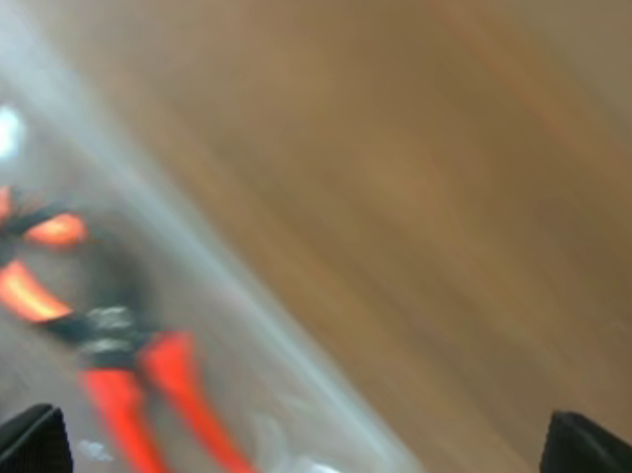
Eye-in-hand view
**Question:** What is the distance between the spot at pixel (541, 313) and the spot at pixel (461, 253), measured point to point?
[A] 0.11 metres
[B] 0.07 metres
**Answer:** [B] 0.07 metres

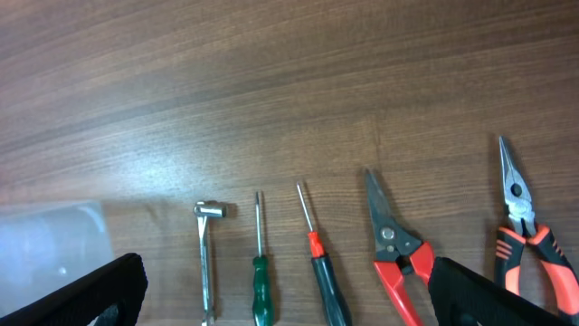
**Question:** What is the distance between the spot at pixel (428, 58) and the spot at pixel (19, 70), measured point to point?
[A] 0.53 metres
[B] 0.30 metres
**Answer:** [A] 0.53 metres

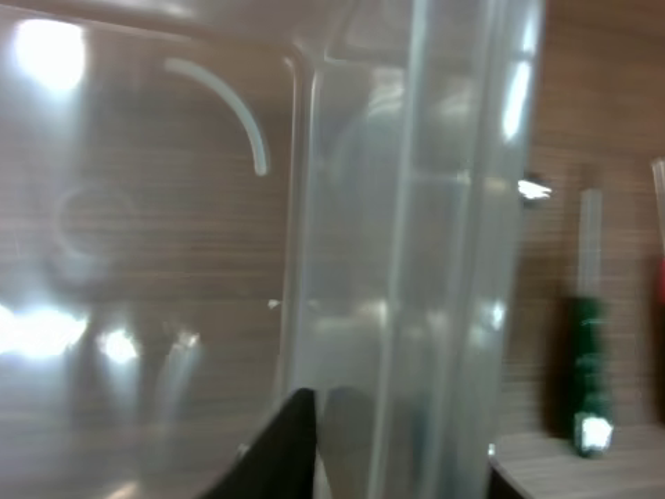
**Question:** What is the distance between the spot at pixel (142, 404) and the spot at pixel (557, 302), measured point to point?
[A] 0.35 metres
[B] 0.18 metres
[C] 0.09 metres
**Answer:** [B] 0.18 metres

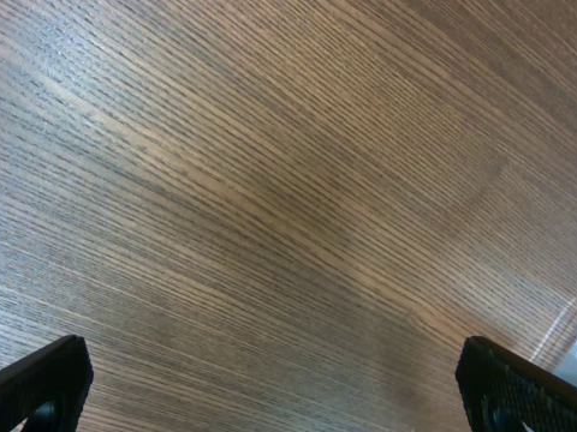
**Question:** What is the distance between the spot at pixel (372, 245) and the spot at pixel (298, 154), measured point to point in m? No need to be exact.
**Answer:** 0.06 metres

